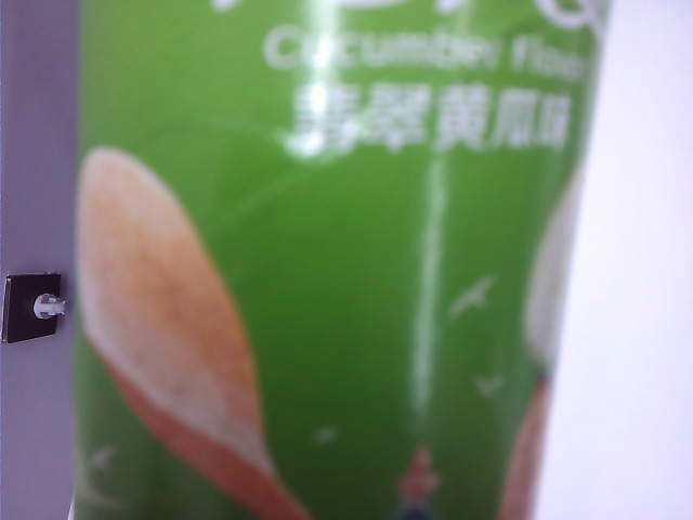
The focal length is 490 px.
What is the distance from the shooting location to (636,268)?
23.5cm

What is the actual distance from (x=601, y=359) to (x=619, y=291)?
0.033m

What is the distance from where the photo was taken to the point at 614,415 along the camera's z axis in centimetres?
23.7

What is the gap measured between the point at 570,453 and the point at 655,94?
0.579 ft

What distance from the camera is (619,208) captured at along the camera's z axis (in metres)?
0.236

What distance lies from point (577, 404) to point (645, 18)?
0.187 metres

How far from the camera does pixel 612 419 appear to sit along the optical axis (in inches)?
9.32

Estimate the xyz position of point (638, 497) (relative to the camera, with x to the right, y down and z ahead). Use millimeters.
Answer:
(135, 113, 234)

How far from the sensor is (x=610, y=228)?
237 millimetres

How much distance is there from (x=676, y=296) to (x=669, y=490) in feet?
0.301

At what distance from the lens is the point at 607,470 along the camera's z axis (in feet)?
0.778

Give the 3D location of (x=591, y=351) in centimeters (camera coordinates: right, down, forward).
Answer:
(11.4, 4.4, 23.9)

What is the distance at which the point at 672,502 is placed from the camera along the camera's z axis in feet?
0.759

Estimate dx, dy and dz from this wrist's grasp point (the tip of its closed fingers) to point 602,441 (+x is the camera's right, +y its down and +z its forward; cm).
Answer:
(12.8, 4.9, 14.3)

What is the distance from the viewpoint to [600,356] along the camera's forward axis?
0.238 m

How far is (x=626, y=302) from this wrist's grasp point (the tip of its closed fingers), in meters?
0.198

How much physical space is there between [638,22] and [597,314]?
0.141 metres

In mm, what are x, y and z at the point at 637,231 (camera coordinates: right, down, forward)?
(134, -14, 235)

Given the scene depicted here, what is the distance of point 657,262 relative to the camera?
0.233 meters

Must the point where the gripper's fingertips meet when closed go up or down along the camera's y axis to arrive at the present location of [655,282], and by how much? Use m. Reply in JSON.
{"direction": "up", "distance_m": 0.028}

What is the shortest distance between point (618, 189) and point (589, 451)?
127mm
